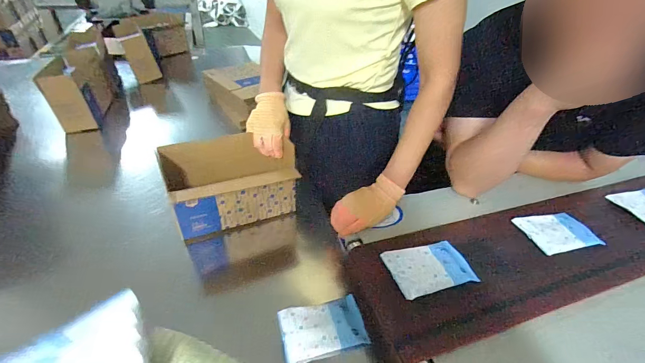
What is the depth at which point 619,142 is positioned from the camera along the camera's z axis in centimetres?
62.0

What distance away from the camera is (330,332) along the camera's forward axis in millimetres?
500

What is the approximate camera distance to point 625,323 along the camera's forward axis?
46.7cm

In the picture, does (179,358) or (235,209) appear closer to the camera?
(179,358)

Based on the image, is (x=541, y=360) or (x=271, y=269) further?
(x=271, y=269)

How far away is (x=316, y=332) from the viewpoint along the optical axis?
1.637ft

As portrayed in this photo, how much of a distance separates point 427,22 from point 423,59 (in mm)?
59

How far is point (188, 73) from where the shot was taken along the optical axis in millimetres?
1709

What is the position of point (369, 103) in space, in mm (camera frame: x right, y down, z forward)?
(96, -159, 662)

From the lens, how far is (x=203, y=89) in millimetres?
1256

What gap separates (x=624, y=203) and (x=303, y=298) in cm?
71.2

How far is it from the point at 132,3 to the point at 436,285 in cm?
202.0

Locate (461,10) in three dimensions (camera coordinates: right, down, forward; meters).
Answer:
(0.220, -0.271, 0.512)

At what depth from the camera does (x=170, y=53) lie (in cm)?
162.3

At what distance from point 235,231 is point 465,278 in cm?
45.0

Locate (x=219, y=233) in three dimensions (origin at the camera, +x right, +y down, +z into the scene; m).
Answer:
(-0.214, 0.109, 0.672)

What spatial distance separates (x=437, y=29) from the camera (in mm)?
527

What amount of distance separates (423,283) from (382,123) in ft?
1.129

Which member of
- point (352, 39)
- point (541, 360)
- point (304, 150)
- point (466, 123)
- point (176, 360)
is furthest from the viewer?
point (304, 150)

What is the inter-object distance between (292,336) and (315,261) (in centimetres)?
28.5

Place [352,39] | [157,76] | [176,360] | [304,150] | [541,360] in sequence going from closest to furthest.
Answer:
[176,360] → [541,360] → [352,39] → [304,150] → [157,76]

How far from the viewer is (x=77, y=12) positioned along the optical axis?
2.076m

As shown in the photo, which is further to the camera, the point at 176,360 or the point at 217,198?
the point at 217,198
